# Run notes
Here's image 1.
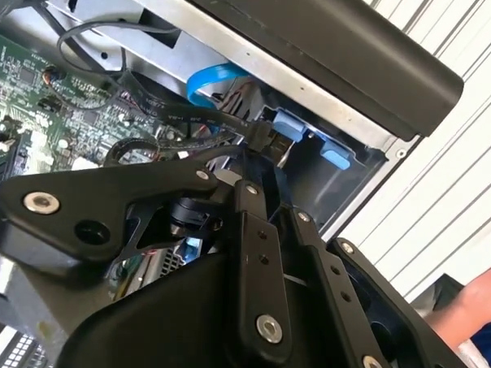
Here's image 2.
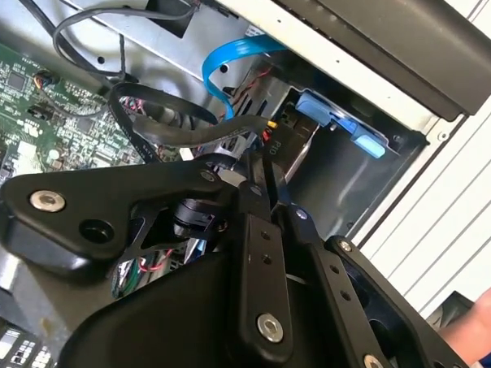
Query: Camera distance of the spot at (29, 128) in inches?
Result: 10.9 in
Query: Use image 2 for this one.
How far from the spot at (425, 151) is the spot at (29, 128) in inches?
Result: 11.9 in
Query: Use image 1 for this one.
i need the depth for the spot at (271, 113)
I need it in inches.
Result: 6.6 in
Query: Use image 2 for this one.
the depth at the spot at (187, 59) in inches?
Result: 7.5 in
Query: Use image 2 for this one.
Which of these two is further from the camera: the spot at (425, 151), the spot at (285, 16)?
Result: the spot at (425, 151)
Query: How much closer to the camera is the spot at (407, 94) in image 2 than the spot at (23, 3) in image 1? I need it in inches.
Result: 1.2 in
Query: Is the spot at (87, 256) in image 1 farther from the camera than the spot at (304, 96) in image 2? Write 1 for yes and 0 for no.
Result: 0
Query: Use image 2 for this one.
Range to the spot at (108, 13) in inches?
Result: 7.0 in
